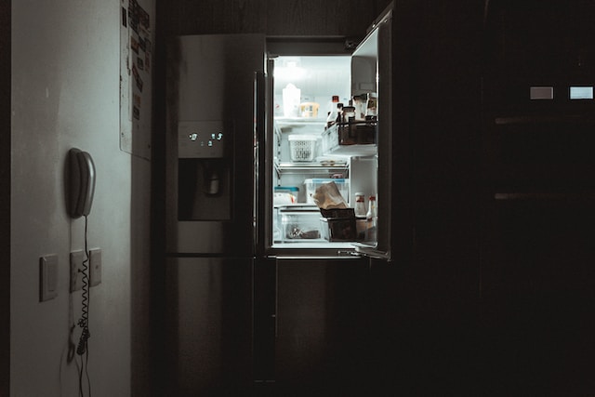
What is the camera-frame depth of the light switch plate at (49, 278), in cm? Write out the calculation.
Edge pixels: (48, 254), (48, 300)
Real span across the line of sight ≈ 12.2 cm
Span in pixels = 300 - 254 = 46 px
Focal length ≈ 480 px
Depth = focal length · real span / span in pixels = 480 · 12.2 / 46 = 127.3 cm
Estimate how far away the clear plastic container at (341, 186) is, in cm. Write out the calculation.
Edge pixels: (305, 191), (348, 189)
Real span across the line of sight ≈ 24.2 cm
Span in pixels = √((348 - 305)² + (191 - 189)²) = 43 px
Depth = focal length · real span / span in pixels = 480 · 24.2 / 43 = 270.1 cm
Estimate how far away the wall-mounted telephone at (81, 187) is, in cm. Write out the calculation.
Edge pixels: (77, 148), (77, 218)
Real span across the line of sight ≈ 20.4 cm
Span in pixels = 218 - 148 = 70 px
Depth = focal length · real span / span in pixels = 480 · 20.4 / 70 = 139.9 cm
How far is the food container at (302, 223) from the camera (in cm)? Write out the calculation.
Edge pixels: (279, 223), (320, 223)
Real span across the line of sight ≈ 22.5 cm
Span in pixels = 320 - 279 = 41 px
Depth = focal length · real span / span in pixels = 480 · 22.5 / 41 = 263.4 cm
